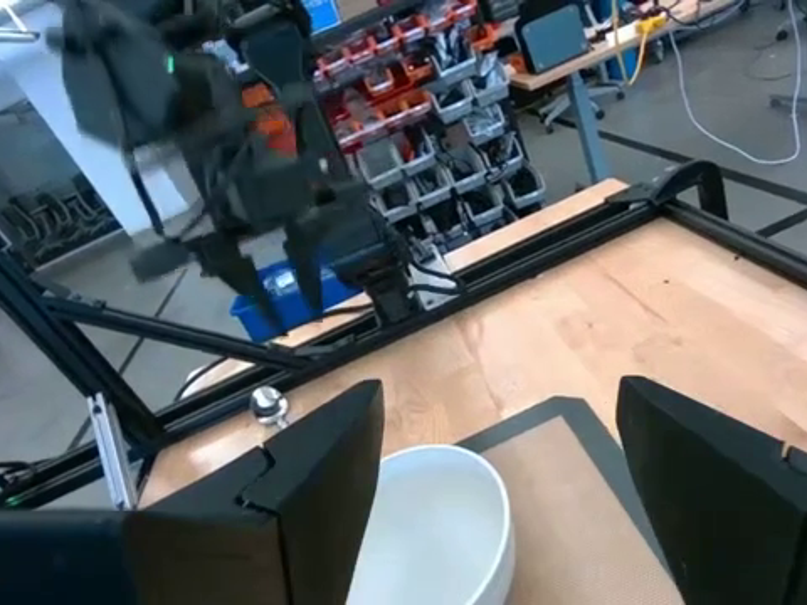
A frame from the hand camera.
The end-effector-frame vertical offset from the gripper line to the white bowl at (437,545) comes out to 257 millimeters down.
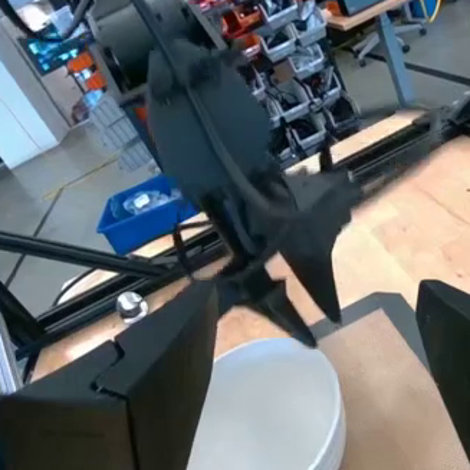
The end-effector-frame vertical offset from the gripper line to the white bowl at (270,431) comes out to 266 millimeters down.
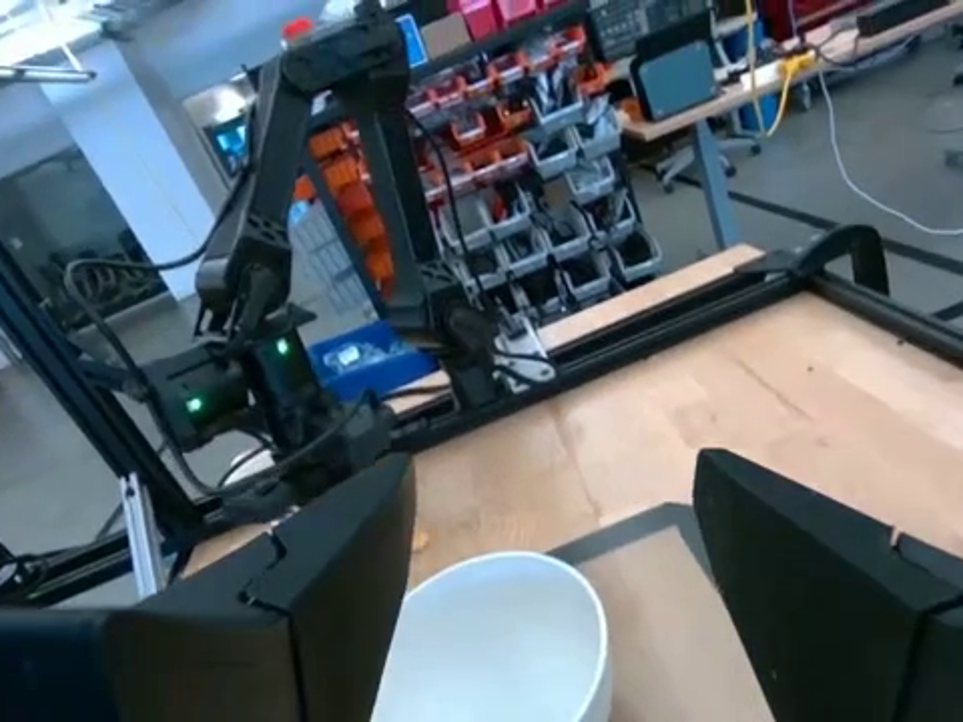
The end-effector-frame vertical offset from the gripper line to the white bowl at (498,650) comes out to 257 millimeters down.
